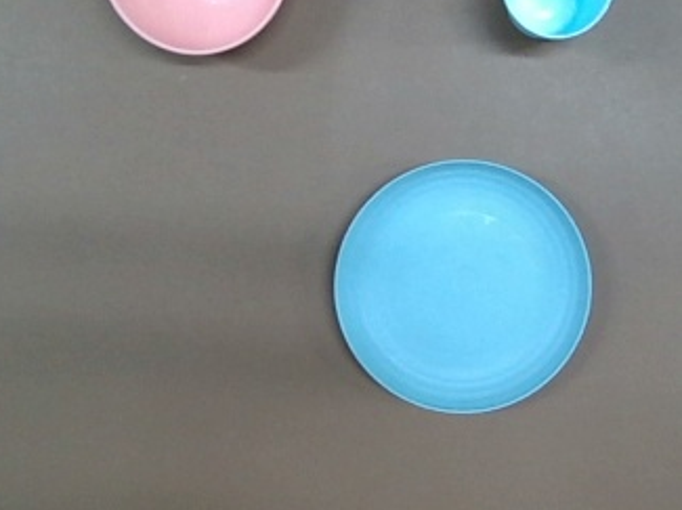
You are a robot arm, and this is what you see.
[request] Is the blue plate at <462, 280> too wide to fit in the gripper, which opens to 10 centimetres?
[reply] Yes.
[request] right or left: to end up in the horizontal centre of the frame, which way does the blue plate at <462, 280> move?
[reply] left
